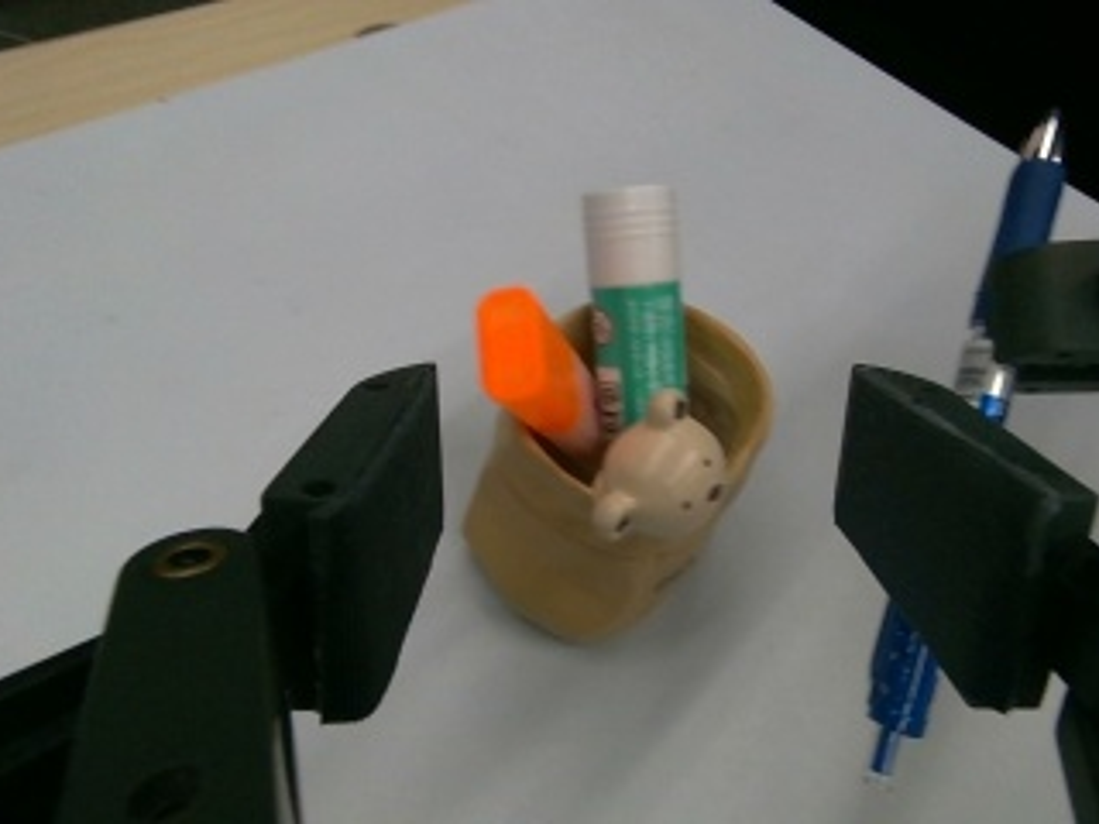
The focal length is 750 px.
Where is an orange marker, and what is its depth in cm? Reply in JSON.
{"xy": [537, 372], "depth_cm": 15.1}
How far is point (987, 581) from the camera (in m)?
0.078
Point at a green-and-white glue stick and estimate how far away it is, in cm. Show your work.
Location: (637, 317)
Edges: (590, 314), (683, 307)
Size in pixels = sqrt((683 - 590)**2 + (314 - 307)**2) = 93 px
Actual size ~ 2.5 cm
Depth = focal length * actual size / size in pixels = 750 * 2.5 / 93 = 20.2 cm
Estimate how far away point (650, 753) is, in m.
0.223
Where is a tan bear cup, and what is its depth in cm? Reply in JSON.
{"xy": [582, 581], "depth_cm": 20.6}
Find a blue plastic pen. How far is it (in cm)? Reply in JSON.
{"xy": [904, 667], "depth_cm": 15.3}
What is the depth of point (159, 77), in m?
0.383
